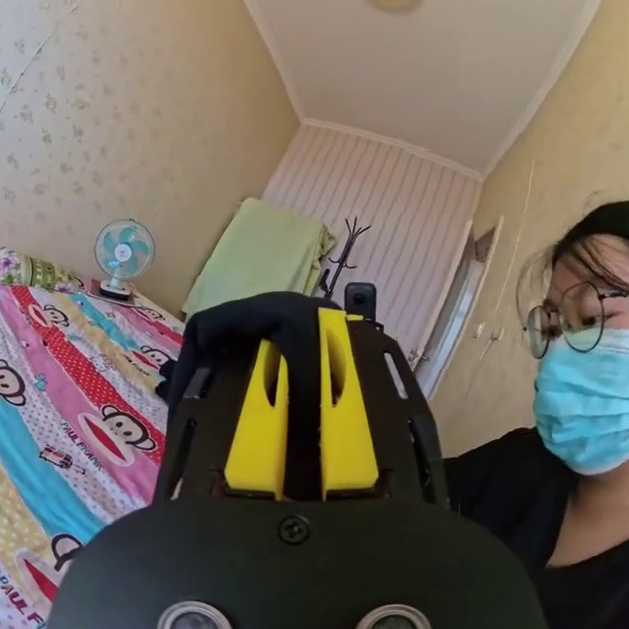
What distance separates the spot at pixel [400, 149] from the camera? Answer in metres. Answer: 2.46 metres
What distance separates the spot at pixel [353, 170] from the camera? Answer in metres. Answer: 2.51 metres
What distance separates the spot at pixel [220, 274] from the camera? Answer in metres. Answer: 2.29 metres
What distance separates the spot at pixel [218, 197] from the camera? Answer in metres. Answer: 2.12 metres
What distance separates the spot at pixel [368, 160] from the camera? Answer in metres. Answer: 2.50 metres
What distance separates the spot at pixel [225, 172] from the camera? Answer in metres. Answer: 2.04 metres
